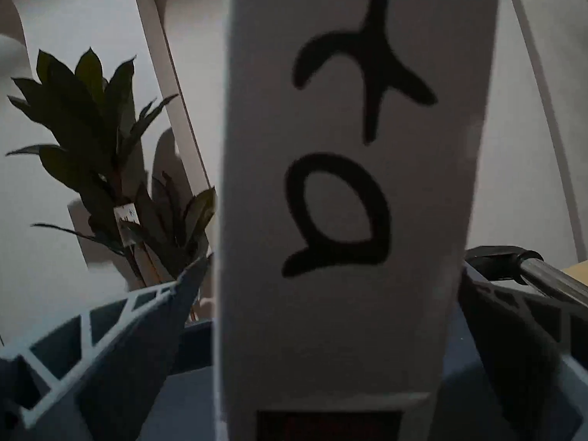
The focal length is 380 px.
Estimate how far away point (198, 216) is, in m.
1.256
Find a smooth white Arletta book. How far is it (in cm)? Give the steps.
Location: (354, 118)
Opposite edges: (220, 167), (475, 180)
Size in the image = √((475 - 220)² + (180 - 167)²) = 255 px
Actual size ≈ 3.9 cm
Depth = focal length · actual size / size in the image = 380 · 3.9 / 255 = 5.8 cm
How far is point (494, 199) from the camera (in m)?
1.322
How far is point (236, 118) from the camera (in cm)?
5.4
